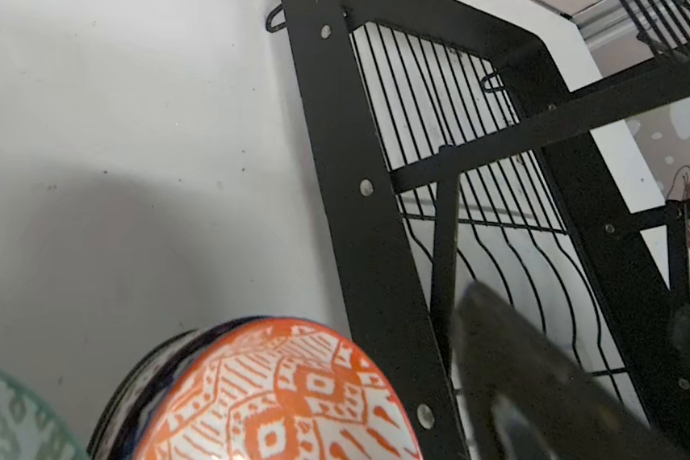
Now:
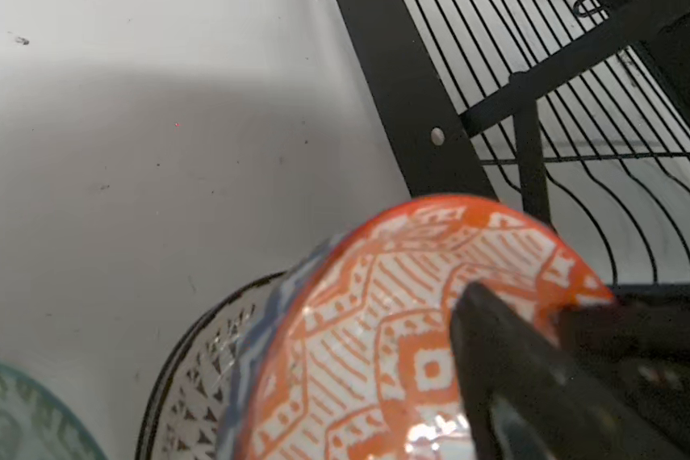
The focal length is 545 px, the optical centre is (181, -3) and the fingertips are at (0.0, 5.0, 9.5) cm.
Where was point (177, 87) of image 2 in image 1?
[131, 97]
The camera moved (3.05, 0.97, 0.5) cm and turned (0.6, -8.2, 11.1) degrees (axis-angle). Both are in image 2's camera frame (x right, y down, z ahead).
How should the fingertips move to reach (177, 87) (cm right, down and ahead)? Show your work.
Same point in image 1: (131, 97)
Lens distortion: small
With the camera's turn undone = (131, 97) rotated by (-0.6, 8.2, -11.1) degrees = (229, 103)
Shift in x = 229 - 177 = 52 px
Pixels from centre = 229 - 181 = 48 px
Depth = (focal length * move right - pixels from centre * move ahead) / shift = (545 * 3.05 - 48 * 0.5) / 52 = (1662.25 - 24) / 52 = 1638.25 / 52 = 31.5 cm
Right of the camera ~ -0.3 cm
Down from the camera ~ 4.9 cm
Offset = (right, down, depth) - fingertips = (-0.3, 4.9, 31.5) - (0.0, 5.0, 9.5) = (-0.3, -0.1, 22.0) cm
Between the fingers? no
